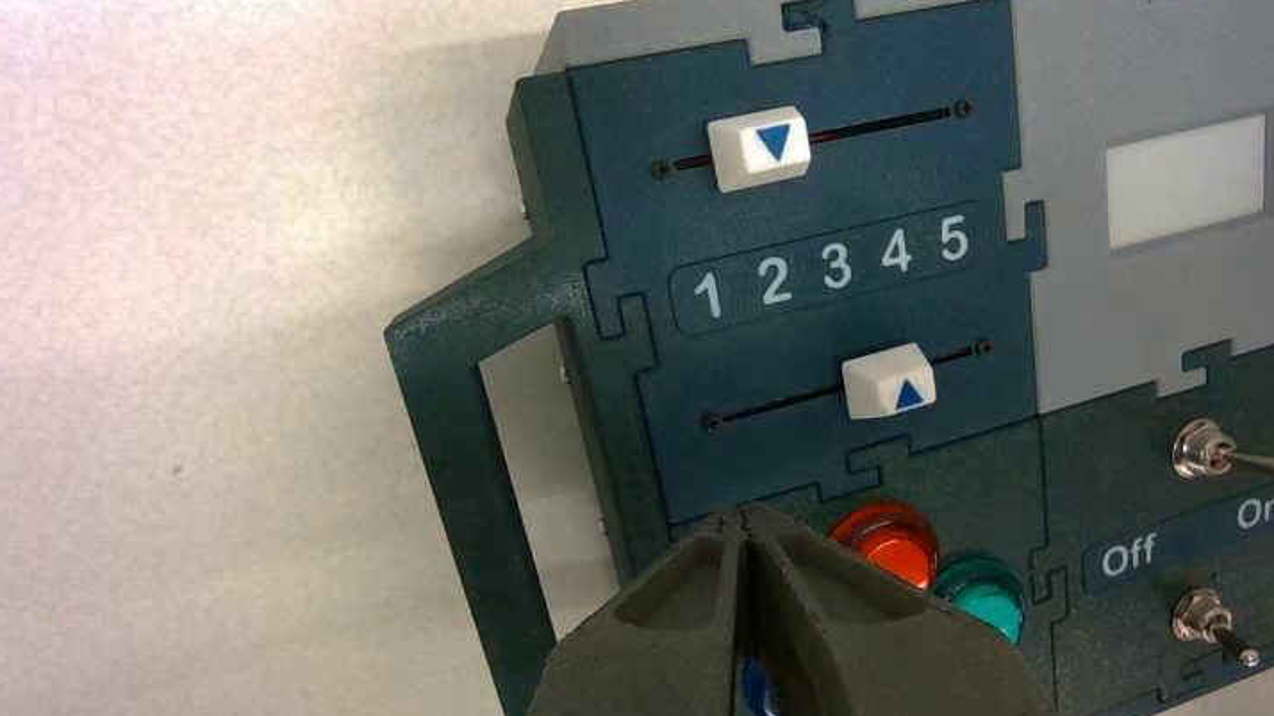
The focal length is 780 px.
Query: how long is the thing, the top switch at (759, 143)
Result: Maybe 2.0 centimeters.
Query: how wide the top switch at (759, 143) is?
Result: Somewhere near 1.4 centimeters.
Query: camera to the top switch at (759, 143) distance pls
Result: 15.7 centimeters from the camera.
